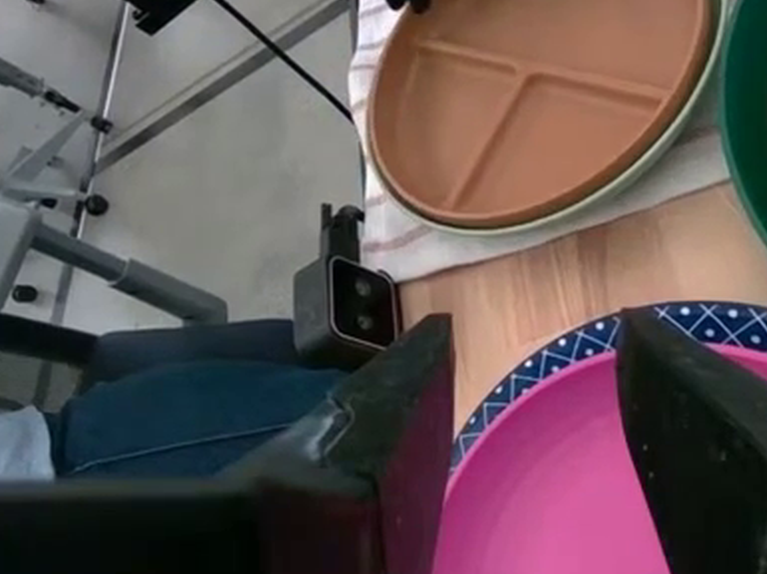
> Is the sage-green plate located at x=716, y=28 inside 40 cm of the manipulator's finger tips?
yes
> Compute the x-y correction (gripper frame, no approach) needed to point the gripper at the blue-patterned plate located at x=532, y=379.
right 1.0 cm, down 9.3 cm
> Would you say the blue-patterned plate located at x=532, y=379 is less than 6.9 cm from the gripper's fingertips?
no
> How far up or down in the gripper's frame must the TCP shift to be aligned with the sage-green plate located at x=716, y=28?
up 3.8 cm
